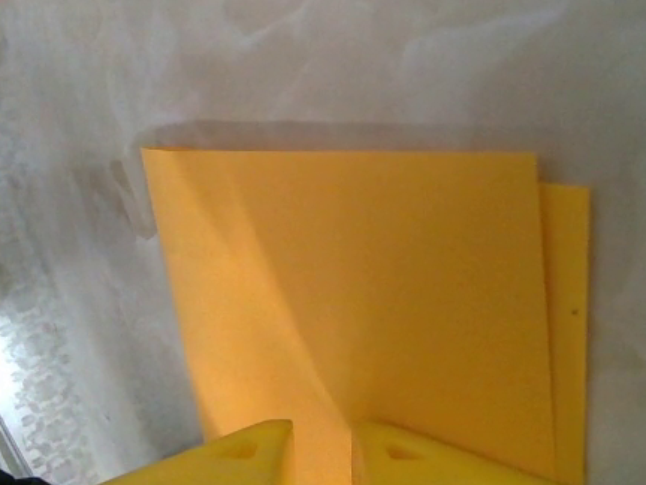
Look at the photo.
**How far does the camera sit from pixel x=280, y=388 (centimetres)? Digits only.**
11.5

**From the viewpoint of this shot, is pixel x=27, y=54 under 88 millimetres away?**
no

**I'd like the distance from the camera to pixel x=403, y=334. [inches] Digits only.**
3.3

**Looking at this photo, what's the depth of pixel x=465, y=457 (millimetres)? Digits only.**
77

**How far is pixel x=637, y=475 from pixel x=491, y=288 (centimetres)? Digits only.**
2.4

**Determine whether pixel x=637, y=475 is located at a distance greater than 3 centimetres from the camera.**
yes

